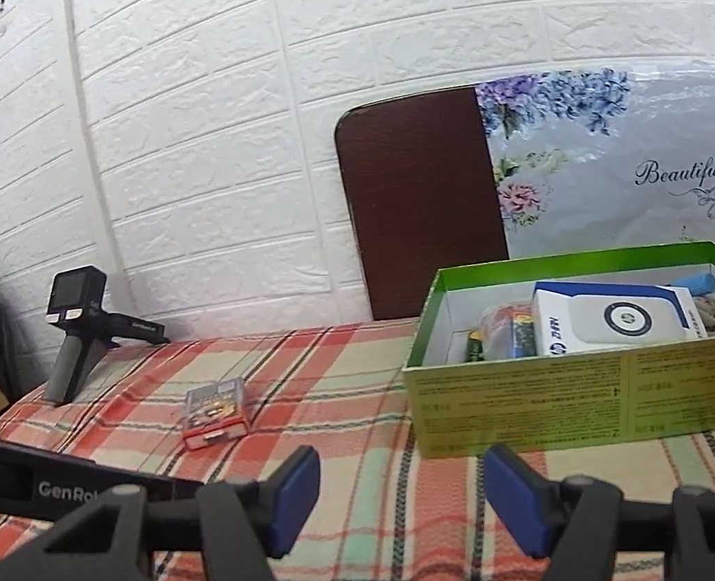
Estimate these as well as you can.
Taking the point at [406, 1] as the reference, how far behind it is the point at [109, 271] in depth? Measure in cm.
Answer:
20.1 centimetres.
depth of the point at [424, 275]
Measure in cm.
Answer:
59.4 centimetres.
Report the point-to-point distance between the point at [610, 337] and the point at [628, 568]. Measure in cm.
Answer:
14.2 centimetres.
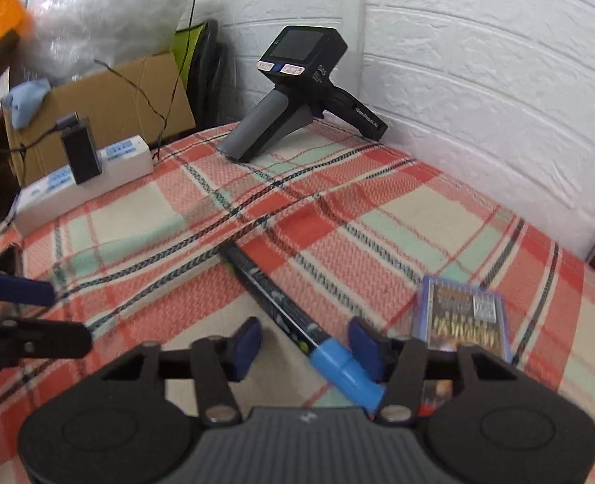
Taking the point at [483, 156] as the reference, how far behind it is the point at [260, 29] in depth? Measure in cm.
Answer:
16.7 centimetres.
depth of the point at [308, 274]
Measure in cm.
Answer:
18.7 centimetres.
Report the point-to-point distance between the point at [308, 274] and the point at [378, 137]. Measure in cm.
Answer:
23.1 centimetres.
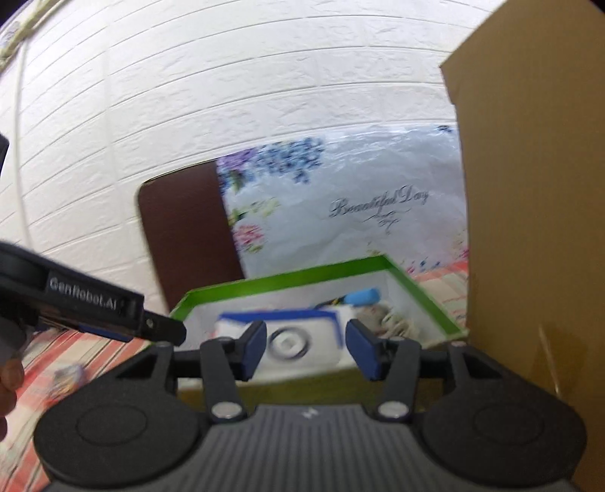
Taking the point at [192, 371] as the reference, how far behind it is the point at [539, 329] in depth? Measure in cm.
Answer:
4.0 centimetres.
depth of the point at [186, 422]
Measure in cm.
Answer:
4.9 centimetres.
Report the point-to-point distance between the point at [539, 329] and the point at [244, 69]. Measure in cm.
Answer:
51.4 centimetres.
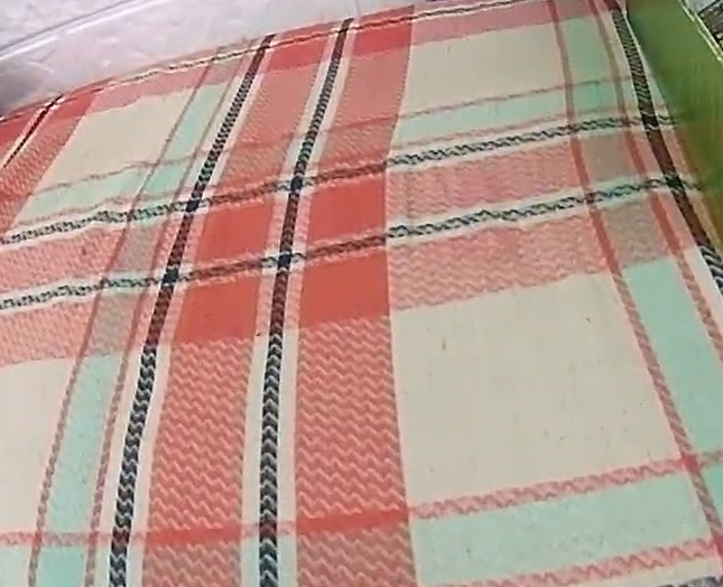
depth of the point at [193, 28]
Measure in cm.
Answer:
53.5 centimetres.
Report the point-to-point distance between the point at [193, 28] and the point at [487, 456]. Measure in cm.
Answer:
40.6 centimetres.
